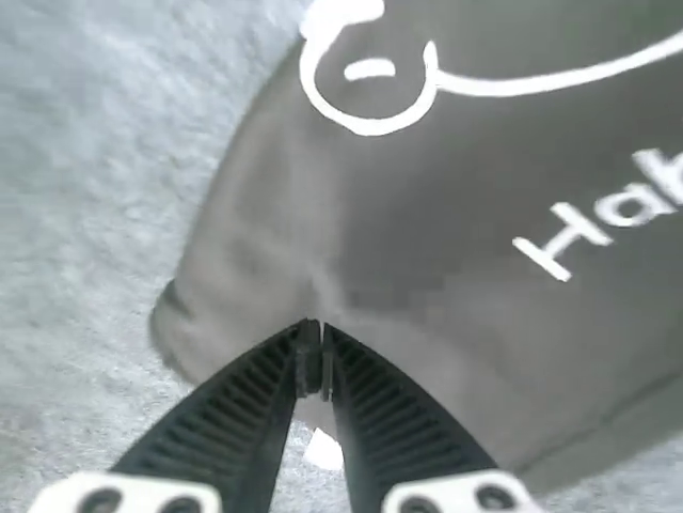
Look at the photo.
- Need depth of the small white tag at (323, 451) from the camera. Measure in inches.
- Roughly 8.4 in from the viewpoint.
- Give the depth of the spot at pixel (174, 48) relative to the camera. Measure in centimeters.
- The depth is 11.7 cm.
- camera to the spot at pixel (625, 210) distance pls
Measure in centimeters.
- 13.3 cm, roughly.
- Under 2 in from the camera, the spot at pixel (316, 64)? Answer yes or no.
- No.
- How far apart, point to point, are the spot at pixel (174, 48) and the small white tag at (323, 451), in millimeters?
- It's about 169 mm.
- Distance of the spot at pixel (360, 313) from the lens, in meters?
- Roughly 0.154 m.
